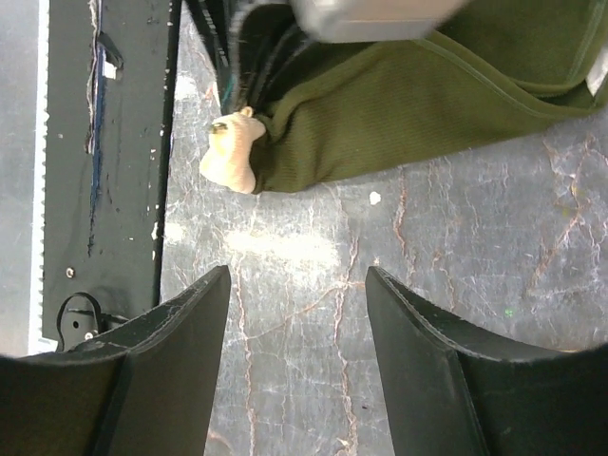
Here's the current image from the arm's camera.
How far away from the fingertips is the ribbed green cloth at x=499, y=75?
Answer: 13.2 centimetres
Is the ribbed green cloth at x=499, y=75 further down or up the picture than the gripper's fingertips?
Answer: up
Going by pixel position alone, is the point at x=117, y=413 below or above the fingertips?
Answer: below
